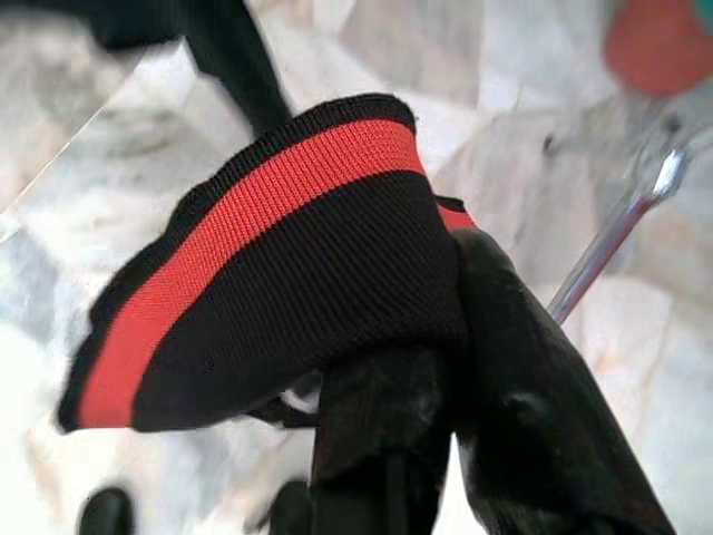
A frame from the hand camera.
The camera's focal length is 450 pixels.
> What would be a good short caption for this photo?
Gripper holding striped ribbed fabric
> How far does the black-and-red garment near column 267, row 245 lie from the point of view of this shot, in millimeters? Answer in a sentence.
The black-and-red garment near column 267, row 245 sits about 71 mm away.
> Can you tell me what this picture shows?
Black gripper fingers hold a piece of ribbed black fabric with a red stripe above a pale, marble-patterned surface, with a shiny metal tool lying to the right.
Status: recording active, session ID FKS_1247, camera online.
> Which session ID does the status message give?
The session ID is FKS_1247.
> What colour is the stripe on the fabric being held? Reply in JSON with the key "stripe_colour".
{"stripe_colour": "red"}
